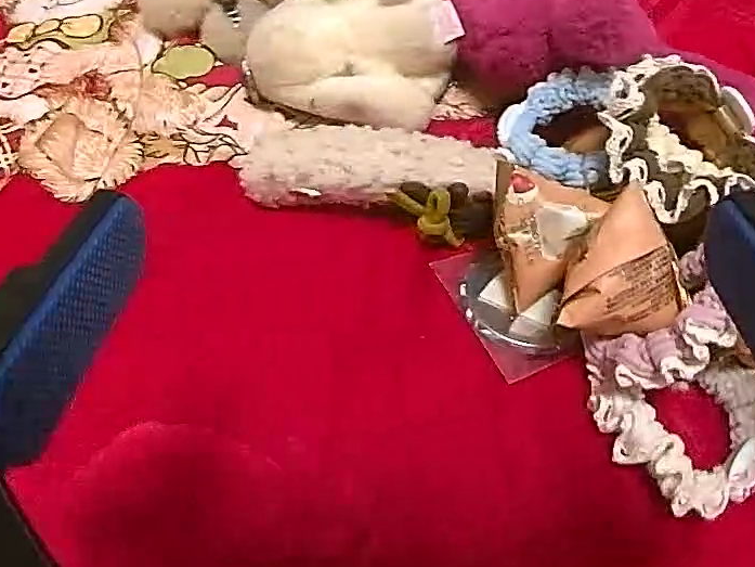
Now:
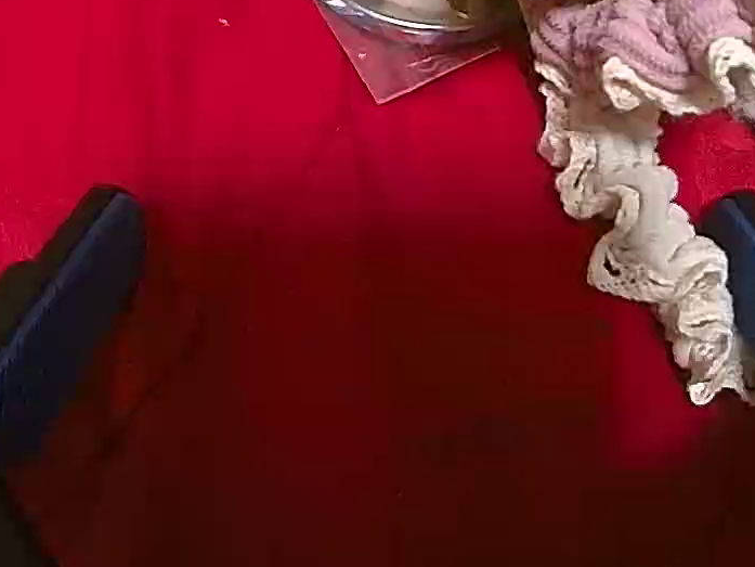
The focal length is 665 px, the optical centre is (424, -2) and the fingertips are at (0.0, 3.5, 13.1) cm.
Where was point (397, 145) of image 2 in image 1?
[518, 407]
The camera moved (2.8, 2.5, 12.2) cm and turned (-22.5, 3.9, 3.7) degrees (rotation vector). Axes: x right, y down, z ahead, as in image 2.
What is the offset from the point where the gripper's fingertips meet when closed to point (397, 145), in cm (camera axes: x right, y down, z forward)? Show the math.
Match in image 1: (518, 407)
Lens distortion: too large to triangulate
Estimated depth ≈ 11.2 cm
Right of the camera = (x - centre x) × depth / focal length = (397 - 424) × 11.2 / 665 = -0.5 cm
Down from the camera = (y - centre y) × depth / focal length = (145 - (-2)) × 11.2 / 665 = 2.5 cm
From the fingertips = (right, down, depth) - fingertips = (-0.5, 2.5, 11.2) - (0.0, 3.5, 13.1) = (-0.5, -1.0, -1.9) cm
Between the fingers? maybe
